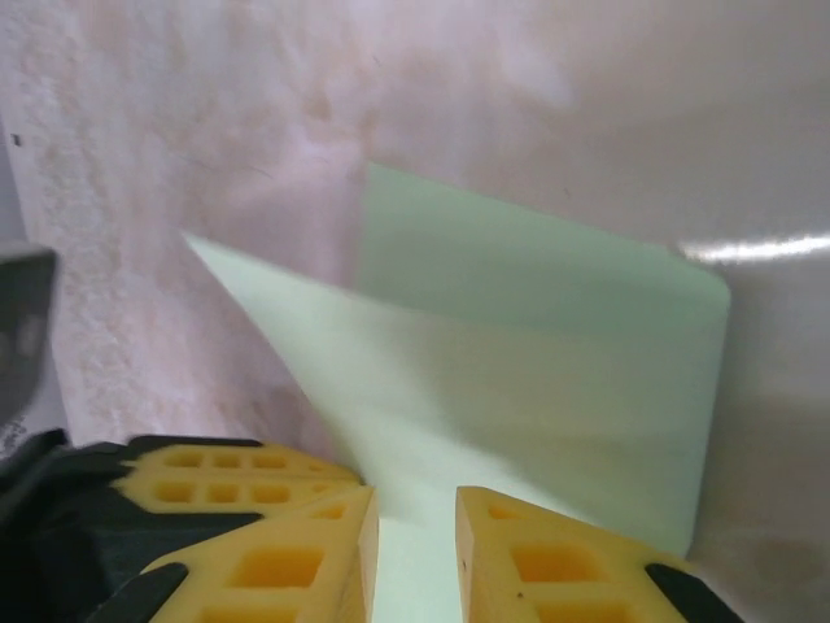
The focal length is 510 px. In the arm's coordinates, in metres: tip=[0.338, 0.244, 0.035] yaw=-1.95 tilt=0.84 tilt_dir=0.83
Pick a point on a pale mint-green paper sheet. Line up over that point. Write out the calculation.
Pale mint-green paper sheet: at (523, 353)
Spot straight below the gripper: (505, 462)
Error right in the image: about 0.004 m
Error up in the image: about 0.026 m
Image right, in the arm's axes = (cos(yaw), sin(yaw)) = (cos(-1.95), sin(-1.95)) = (-0.370, -0.929)
Image up, in the arm's axes = (-sin(yaw), cos(yaw)) = (0.929, -0.370)
Move = error right * image right + error up * image up = 0.004 * (-0.370, -0.929) + 0.026 * (0.929, -0.370) = (0.023, -0.013) m
New position = tip + move = (0.338, 0.244) + (0.023, -0.013) = (0.361, 0.231) m
Distance to move = sqrt(0.023^2 + (-0.013)^2) = 0.026 m
Lined up before the move (within 0.02 m)? 0.026 >= 0.02, so no
